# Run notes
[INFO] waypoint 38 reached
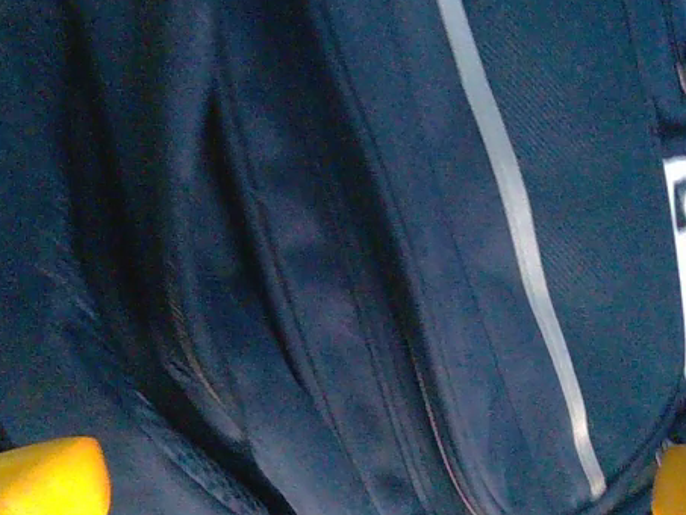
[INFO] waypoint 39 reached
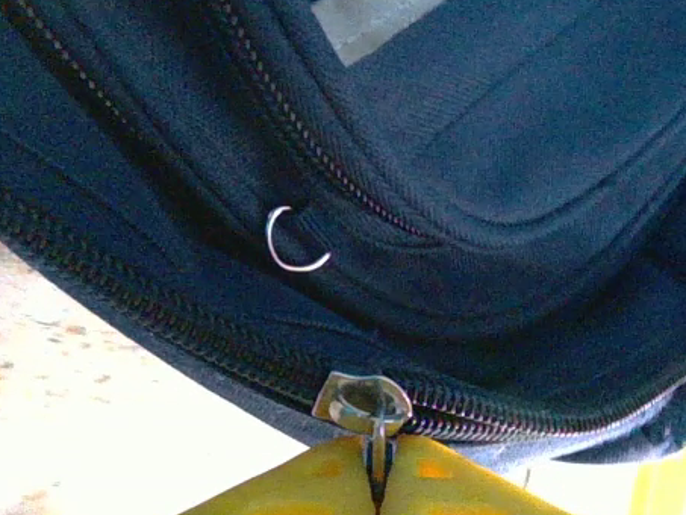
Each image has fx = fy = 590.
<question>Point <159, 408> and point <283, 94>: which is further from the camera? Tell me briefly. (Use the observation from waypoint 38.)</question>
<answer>The farther one is point <283, 94>.</answer>
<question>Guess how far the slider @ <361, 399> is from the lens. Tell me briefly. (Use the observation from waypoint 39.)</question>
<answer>Approximately 92 mm.</answer>
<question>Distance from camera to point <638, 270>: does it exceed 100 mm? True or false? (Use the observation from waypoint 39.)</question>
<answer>True</answer>
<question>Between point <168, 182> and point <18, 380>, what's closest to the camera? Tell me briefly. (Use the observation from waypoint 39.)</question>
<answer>Point <168, 182> sits closer.</answer>
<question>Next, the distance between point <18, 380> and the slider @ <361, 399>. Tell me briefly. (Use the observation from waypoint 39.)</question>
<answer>Approximately 92 mm.</answer>
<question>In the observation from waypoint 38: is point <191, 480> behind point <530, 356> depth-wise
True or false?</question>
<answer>False</answer>
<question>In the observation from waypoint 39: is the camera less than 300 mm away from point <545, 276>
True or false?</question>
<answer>True</answer>
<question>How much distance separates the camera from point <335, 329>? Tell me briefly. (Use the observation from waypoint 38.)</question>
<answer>It's about 155 mm away.</answer>
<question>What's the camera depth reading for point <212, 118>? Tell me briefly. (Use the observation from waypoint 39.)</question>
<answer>Somewhere near 116 mm.</answer>
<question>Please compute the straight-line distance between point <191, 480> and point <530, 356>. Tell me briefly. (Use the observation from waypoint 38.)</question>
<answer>Roughly 115 mm in a straight line.</answer>
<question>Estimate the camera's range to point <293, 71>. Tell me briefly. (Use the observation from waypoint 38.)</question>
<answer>I'd estimate 155 mm.</answer>
